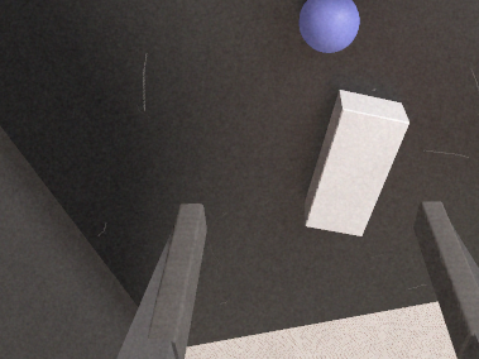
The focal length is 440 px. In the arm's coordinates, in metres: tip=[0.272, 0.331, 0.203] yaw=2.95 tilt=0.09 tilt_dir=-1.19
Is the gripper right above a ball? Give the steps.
Ball: pixel (329, 22)
Spot straight below the gripper: (306, 32)
Gap right in the image ~ 0.013 m
Gap up in the image ~ 0.009 m
Image right, in the arm's axes = (cos(yaw), sin(yaw)) = (cos(2.95), sin(2.95)) = (-0.982, 0.190)
Image up, in the arm's axes = (-sin(yaw), cos(yaw)) = (-0.190, -0.982)
Move = gap right * image right + gap up * image up = 0.013 * (-0.982, 0.190) + 0.009 * (-0.190, -0.982) = (-0.014, -0.006) m
Goal = tip + move = (0.272, 0.331) + (-0.014, -0.006) = (0.258, 0.325) m
Length of the move = sqrt((-0.014)**2 + (-0.006)**2) = 0.015 m
Lined up (within 0.02 m)? 0.015 < 0.02, so yes
